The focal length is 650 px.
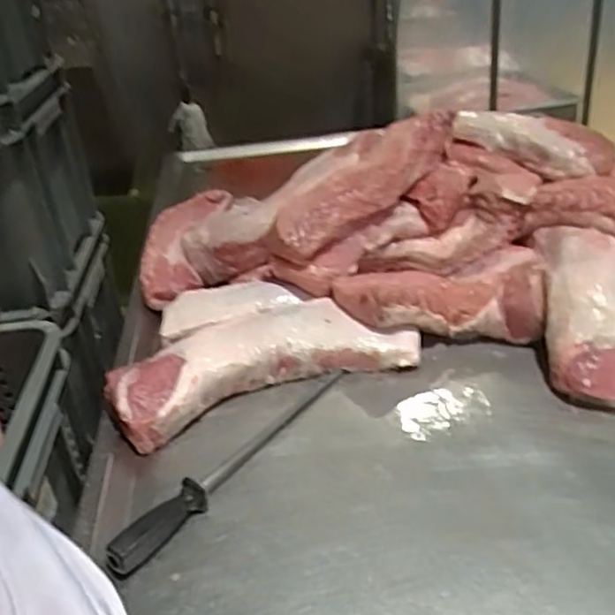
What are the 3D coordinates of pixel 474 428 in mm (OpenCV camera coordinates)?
(218, 157, 851)

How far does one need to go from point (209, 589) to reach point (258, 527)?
88mm

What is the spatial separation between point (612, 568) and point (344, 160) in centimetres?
72.3

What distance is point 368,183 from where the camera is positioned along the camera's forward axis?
3.398 ft

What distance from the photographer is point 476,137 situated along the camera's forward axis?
117.8 centimetres

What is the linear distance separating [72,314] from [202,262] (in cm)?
33.9

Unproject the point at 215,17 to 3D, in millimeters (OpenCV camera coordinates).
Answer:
(-281, -884, 1992)

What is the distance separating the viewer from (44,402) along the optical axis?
713 millimetres

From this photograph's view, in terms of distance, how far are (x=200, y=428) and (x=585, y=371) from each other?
0.506 meters

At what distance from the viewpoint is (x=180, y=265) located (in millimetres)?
1105

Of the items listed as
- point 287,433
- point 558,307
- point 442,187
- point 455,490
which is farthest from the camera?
point 442,187

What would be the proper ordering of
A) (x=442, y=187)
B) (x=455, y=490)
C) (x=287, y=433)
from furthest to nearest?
(x=442, y=187), (x=287, y=433), (x=455, y=490)

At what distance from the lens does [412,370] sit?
0.935 meters

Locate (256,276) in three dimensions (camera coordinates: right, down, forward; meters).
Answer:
(-0.084, -0.052, 1.082)

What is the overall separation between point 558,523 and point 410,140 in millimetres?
661

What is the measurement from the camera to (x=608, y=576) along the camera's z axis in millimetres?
631

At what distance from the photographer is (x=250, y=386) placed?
89.4 cm

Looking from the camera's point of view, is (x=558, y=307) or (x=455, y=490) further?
(x=558, y=307)

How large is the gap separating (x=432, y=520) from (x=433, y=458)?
4.00 inches

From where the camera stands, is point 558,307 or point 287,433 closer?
point 287,433

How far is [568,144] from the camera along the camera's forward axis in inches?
43.84

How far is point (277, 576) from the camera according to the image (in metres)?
0.654

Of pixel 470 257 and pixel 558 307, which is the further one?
pixel 470 257
